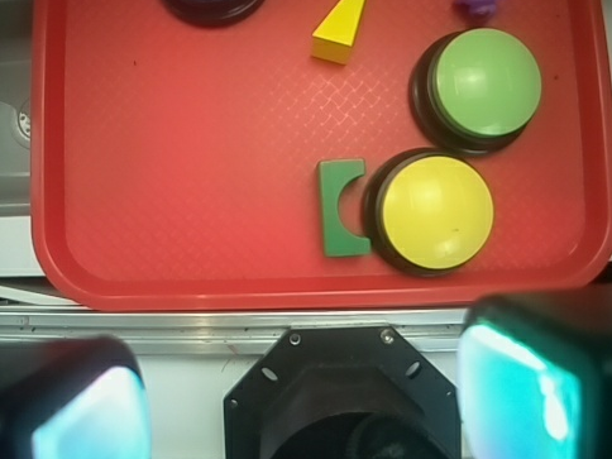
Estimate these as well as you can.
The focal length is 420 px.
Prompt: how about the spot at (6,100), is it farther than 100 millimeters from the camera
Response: Yes

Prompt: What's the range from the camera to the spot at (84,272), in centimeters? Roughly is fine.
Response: 28 centimeters, roughly.

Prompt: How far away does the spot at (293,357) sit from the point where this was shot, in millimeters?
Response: Looks like 273 millimeters.

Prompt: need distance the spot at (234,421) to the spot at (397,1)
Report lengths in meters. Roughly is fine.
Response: They're about 0.31 meters apart.

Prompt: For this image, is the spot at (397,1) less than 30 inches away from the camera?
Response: Yes

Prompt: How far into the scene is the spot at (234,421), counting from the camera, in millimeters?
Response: The depth is 271 millimeters.

